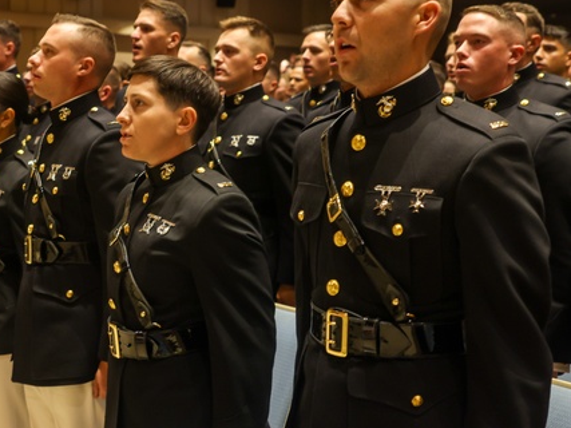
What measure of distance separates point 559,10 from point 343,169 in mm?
19676

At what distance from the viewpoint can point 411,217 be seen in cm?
165

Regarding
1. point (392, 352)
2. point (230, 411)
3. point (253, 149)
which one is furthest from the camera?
point (253, 149)

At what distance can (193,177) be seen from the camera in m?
2.27

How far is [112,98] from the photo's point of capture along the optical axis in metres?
4.21

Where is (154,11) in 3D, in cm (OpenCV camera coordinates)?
(-45, -69, 346)

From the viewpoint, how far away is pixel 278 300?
4.06m

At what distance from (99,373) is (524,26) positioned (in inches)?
69.5

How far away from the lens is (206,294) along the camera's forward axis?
2.15m

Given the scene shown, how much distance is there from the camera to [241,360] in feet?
7.03

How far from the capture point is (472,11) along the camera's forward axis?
310cm

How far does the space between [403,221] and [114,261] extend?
88 cm

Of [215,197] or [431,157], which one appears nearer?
[431,157]

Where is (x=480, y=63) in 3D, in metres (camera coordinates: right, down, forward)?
(0.56, -0.44, 3.08)

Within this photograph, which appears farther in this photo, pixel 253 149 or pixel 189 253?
pixel 253 149

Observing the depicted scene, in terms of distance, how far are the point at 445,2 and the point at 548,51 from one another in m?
3.38

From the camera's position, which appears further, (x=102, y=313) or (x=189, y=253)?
(x=102, y=313)

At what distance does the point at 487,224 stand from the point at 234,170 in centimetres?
206

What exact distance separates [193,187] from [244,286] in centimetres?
25

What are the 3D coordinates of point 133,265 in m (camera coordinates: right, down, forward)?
(-0.34, 0.11, 2.24)

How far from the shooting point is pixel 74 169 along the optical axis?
2.81 m

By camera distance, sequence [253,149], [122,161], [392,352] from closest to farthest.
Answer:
[392,352] < [122,161] < [253,149]

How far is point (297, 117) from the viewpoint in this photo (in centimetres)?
359
